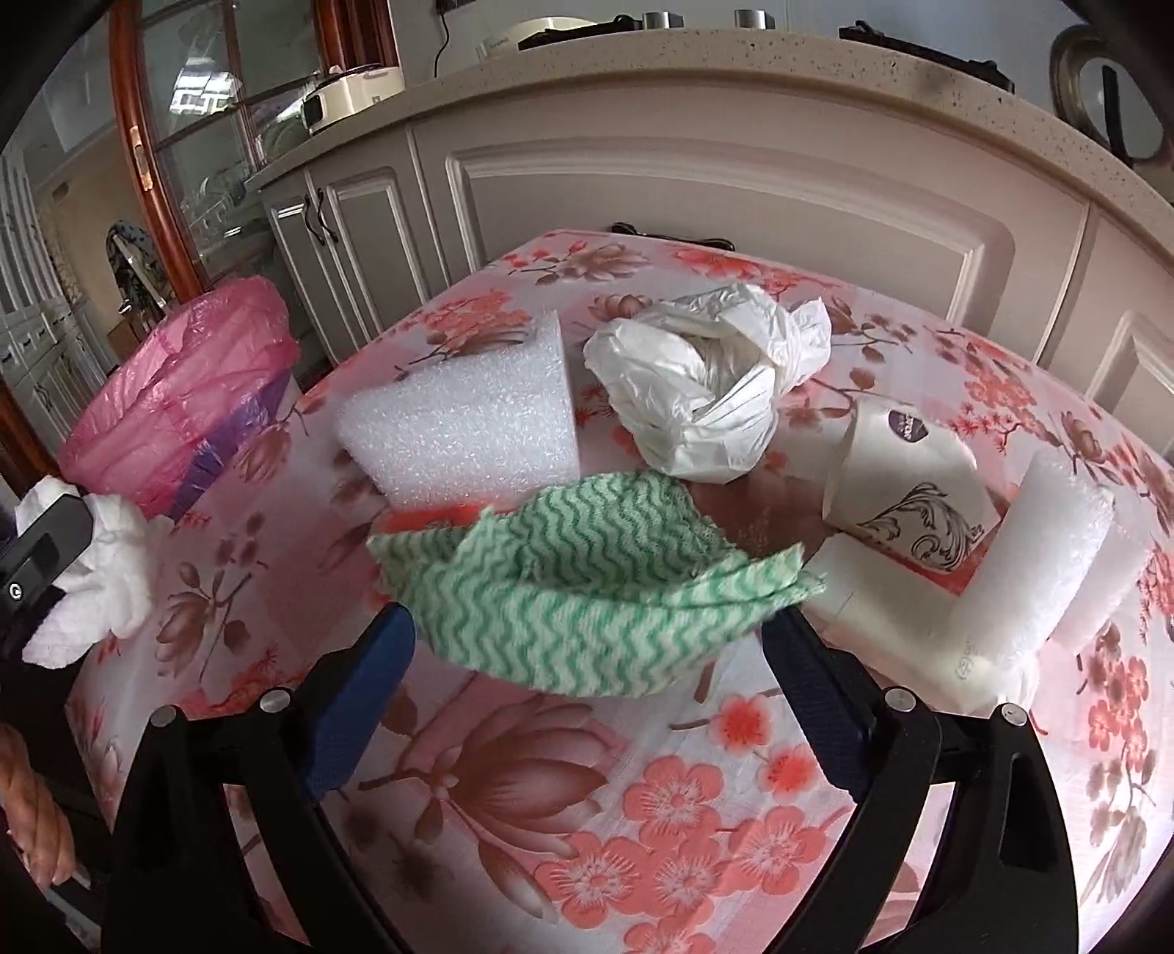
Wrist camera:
Determine the physical width of the white foam block seen at 478,428. about 5.9 cm
how far away is the green-and-white patterned cloth seen at 577,624 from the camera in this shot about 9.9 cm
